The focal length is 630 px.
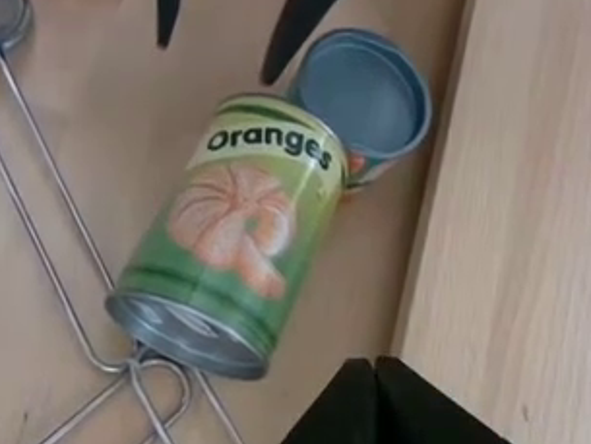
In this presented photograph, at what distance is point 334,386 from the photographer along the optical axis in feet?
0.30

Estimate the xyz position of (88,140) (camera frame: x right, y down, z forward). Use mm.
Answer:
(-95, -37, 295)

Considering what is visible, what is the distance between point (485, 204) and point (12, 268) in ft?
0.71

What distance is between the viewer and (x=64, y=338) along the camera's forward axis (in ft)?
0.86

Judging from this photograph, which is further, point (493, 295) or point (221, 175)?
point (493, 295)

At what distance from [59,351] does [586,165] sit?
277 millimetres

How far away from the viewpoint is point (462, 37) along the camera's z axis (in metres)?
0.34

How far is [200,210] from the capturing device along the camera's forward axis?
23.2 centimetres

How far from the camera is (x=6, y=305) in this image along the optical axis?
259 mm

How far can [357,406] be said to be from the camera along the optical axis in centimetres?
8.3

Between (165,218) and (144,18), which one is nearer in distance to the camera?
(165,218)

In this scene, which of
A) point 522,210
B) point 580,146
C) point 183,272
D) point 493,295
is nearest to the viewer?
point 183,272

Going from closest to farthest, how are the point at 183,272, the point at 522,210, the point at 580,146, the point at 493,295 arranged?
the point at 183,272 < the point at 493,295 < the point at 522,210 < the point at 580,146

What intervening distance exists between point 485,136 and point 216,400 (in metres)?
0.18

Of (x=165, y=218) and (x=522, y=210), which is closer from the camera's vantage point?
(x=165, y=218)

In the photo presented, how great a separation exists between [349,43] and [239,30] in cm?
7.7

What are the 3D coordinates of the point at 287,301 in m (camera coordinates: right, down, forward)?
(-0.003, 0.030, 0.237)

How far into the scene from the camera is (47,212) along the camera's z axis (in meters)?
0.28

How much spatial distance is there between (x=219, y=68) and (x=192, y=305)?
15.9cm

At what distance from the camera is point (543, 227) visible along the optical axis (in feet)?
1.02

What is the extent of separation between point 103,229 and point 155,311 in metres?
0.08

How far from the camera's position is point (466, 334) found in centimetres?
27.7

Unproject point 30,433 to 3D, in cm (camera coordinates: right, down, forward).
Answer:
(-10.6, 8.4, 24.6)
